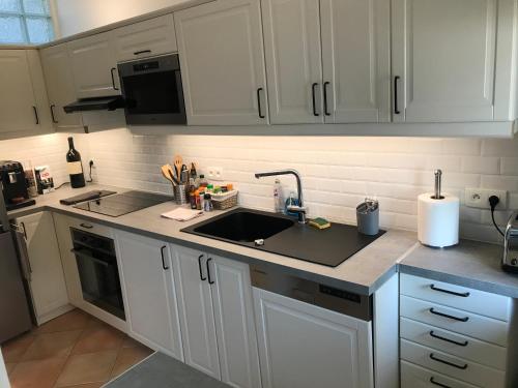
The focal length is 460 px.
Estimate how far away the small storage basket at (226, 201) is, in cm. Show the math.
Opposite edges: (211, 203), (238, 198)
Real size ≈ 16.6 cm
Size in pixels = √((238 − 211)² + (203 − 198)²) = 27 px
Depth = focal length × real size / size in pixels = 460 × 16.6 / 27 = 282.8 cm
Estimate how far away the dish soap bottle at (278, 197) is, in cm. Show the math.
Opposite edges: (278, 178), (280, 212)
Real size ≈ 19.3 cm
Size in pixels = √((280 − 278)² + (212 − 178)²) = 34 px
Depth = focal length × real size / size in pixels = 460 × 19.3 / 34 = 261.1 cm
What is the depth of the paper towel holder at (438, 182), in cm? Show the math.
Opposite edges: (440, 169), (437, 199)
Real size ≈ 12.9 cm
Size in pixels = √((440 − 437)² + (199 − 169)²) = 30 px
Depth = focal length × real size / size in pixels = 460 × 12.9 / 30 = 197.8 cm
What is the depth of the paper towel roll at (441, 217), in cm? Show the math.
Opposite edges: (442, 195), (441, 248)
Real size ≈ 22.2 cm
Size in pixels = √((442 − 441)² + (248 − 195)²) = 53 px
Depth = focal length × real size / size in pixels = 460 × 22.2 / 53 = 192.7 cm
